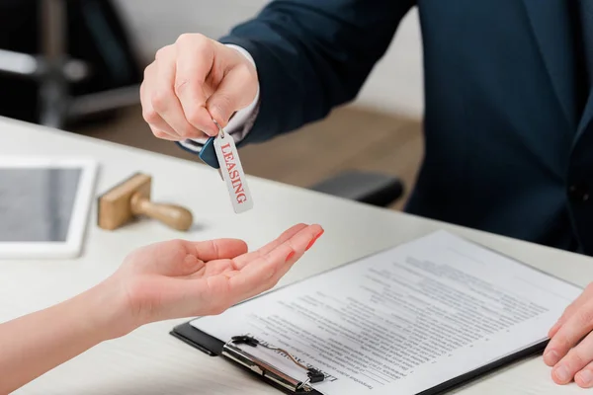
distance from the wooden stamp near [138, 205] to the key tag near [232, 171] is roughly 0.22 m
The distance between the lens and the key tag is 1.25 m.
Looking at the clipboard metal clip near [268, 367] and the wooden stamp, the one further back is the wooden stamp.
Measured from the camera, the farther of the surface at [165, 335] and the surface at [466, 130] is the surface at [466, 130].
When the surface at [509, 129] and the surface at [232, 93] are compared by camera distance, the farther is the surface at [509, 129].
